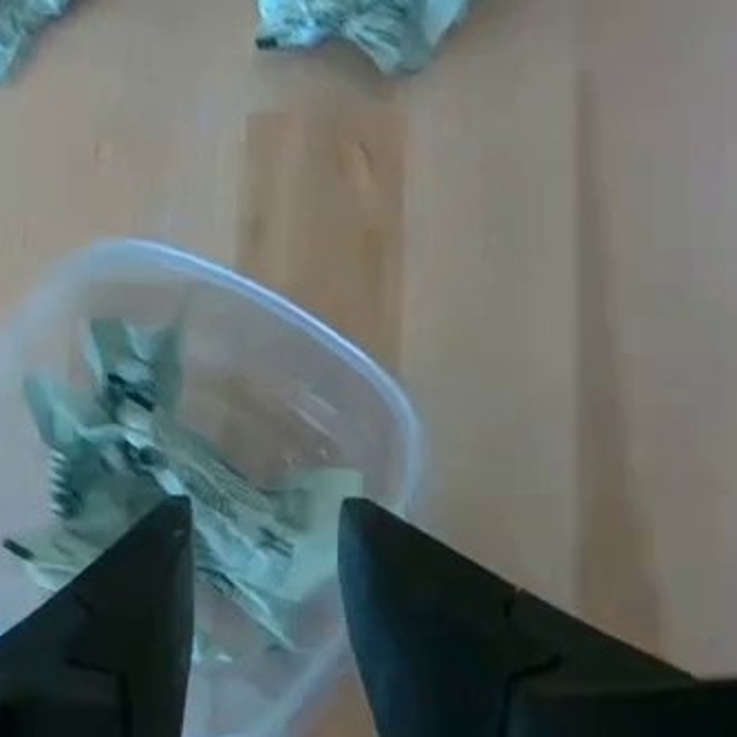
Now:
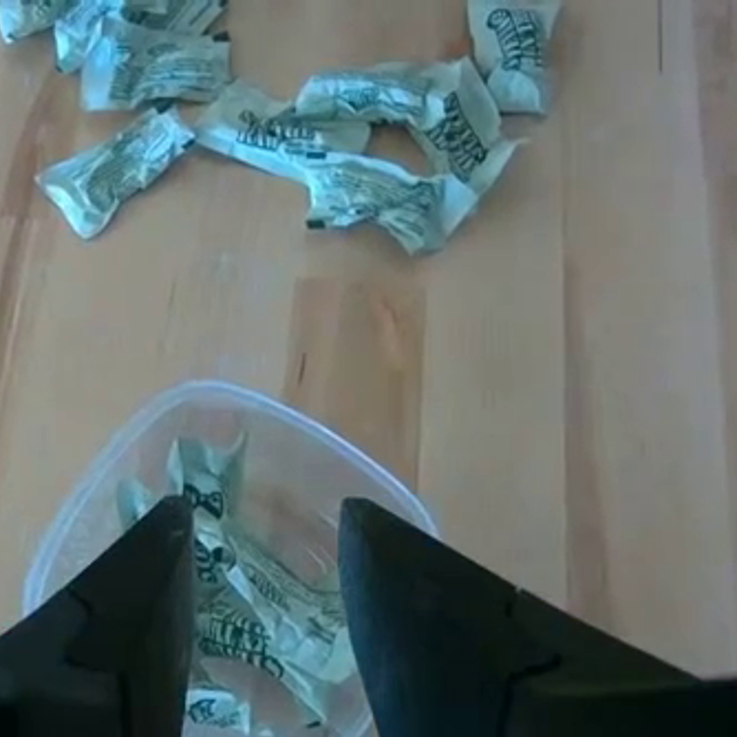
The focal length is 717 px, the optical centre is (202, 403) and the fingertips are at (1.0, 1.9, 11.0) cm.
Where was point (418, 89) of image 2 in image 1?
out of view
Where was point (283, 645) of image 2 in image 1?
[231, 559]
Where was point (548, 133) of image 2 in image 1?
out of view
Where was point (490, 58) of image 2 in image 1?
out of view
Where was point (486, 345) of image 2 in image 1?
[480, 186]
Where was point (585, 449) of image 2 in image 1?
[600, 309]
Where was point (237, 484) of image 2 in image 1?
[174, 371]
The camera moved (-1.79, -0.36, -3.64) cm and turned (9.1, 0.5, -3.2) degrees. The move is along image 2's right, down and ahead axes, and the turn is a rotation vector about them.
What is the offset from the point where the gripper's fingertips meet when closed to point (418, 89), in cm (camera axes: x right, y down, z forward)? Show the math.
In image 1: out of view, so can't triangulate
Estimated depth ≈ 24.3 cm
Right of the camera = (x − centre x) × depth ÷ focal length = (418 − 202) × 24.3 ÷ 717 = 7.3 cm
Down from the camera = (y − centre y) × depth ÷ focal length = (89 − 403) × 24.3 ÷ 717 = -10.6 cm
From the fingertips = (right, down, depth) − fingertips = (7.3, -10.6, 24.3) − (1.0, 1.9, 11.0) = (6.3, -12.5, 13.3) cm
Between the fingers? no
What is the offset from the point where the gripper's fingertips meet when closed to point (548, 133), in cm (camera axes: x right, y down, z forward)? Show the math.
In image 1: out of view, so can't triangulate
Estimated depth ≈ 24.8 cm
Right of the camera = (x − centre x) × depth ÷ focal length = (548 − 202) × 24.8 ÷ 717 = 12.0 cm
Down from the camera = (y − centre y) × depth ÷ focal length = (133 − 403) × 24.8 ÷ 717 = -9.3 cm
From the fingertips = (right, down, depth) − fingertips = (12.0, -9.3, 24.8) − (1.0, 1.9, 11.0) = (11.0, -11.2, 13.8) cm
Between the fingers? no
